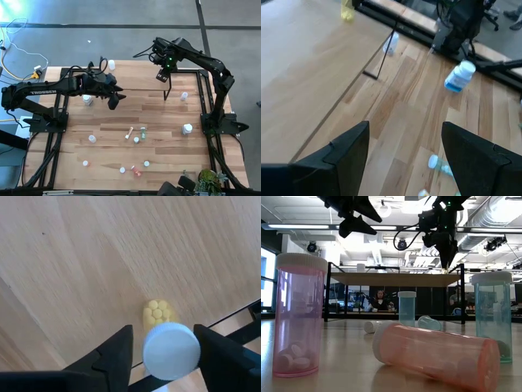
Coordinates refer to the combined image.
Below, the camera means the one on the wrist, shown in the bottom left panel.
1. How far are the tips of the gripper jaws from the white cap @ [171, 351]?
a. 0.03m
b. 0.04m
a
